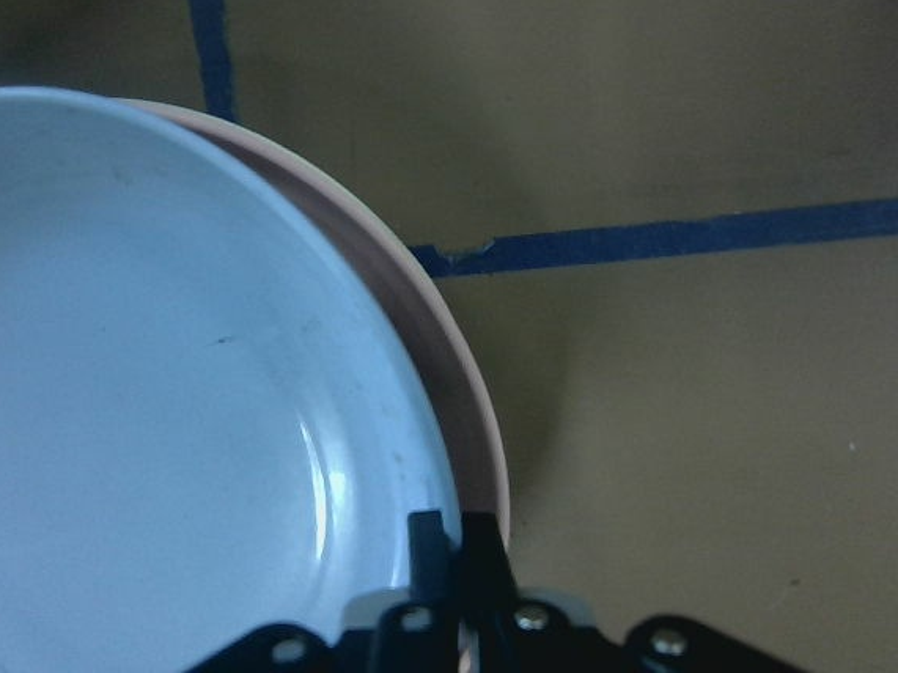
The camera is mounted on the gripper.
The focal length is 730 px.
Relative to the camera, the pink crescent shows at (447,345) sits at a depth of 7.7in.
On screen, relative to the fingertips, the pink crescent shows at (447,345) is higher.
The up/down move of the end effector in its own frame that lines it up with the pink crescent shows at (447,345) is 1.6in up.
